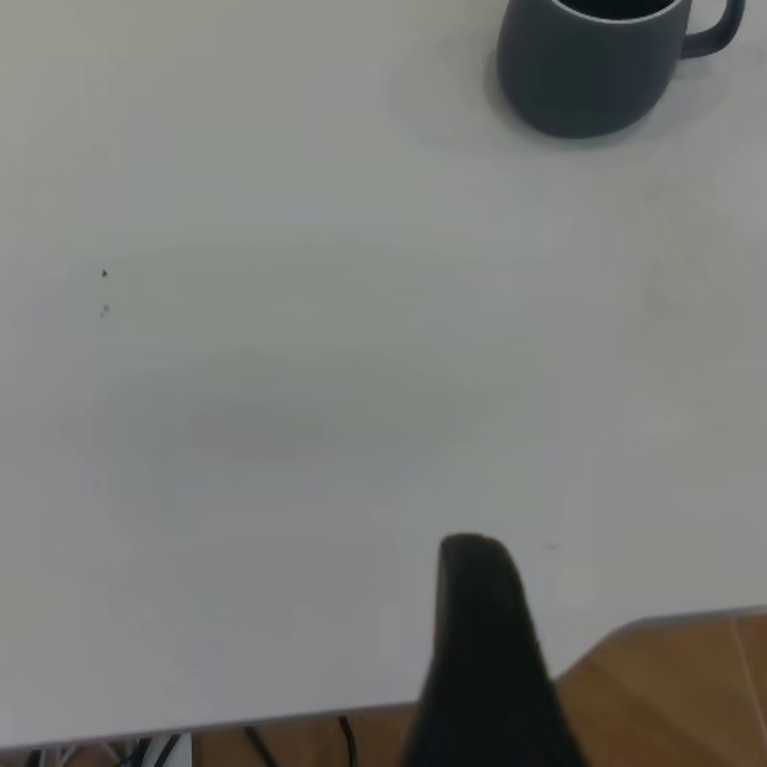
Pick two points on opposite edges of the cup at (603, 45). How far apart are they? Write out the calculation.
True size ≈ 13.1 cm
Edges: (498, 45), (727, 45)
Size in the image = 727 - 498 = 229 px
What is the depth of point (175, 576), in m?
0.49
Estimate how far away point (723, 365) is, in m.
0.52
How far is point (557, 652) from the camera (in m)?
0.47
